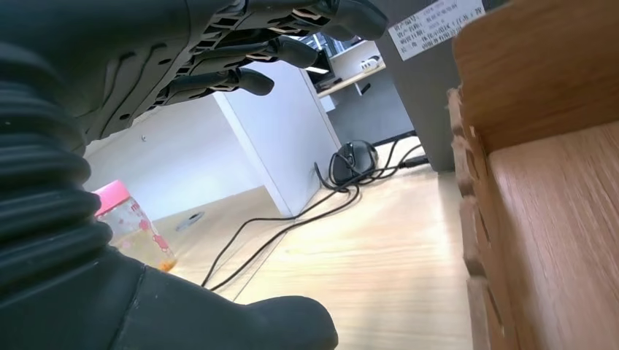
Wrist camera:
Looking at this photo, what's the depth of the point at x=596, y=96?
approximately 12.9 centimeters

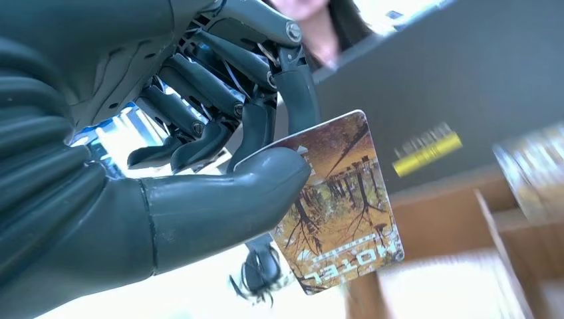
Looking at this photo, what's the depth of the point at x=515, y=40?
approximately 26.0 centimeters

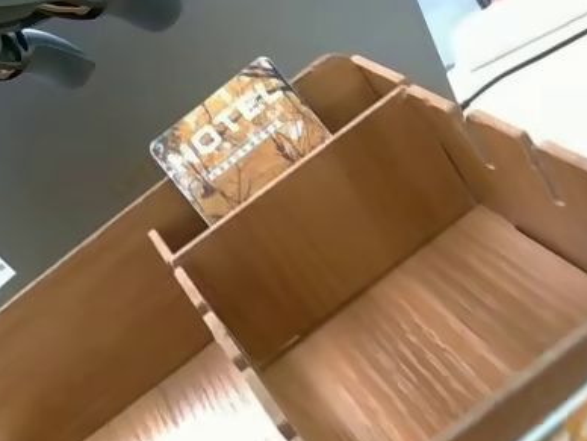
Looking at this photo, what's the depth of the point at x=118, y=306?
approximately 23.1 centimeters

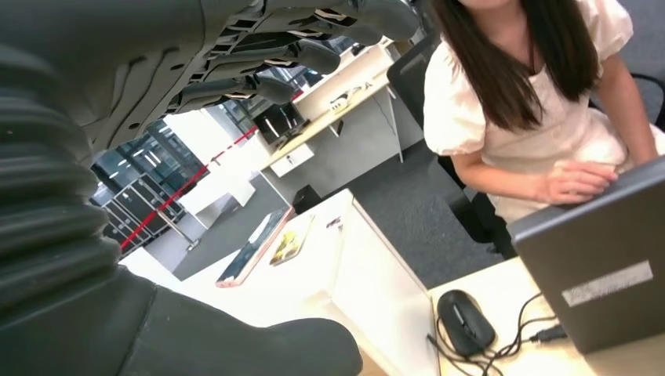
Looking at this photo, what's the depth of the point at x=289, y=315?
approximately 34.6 centimeters

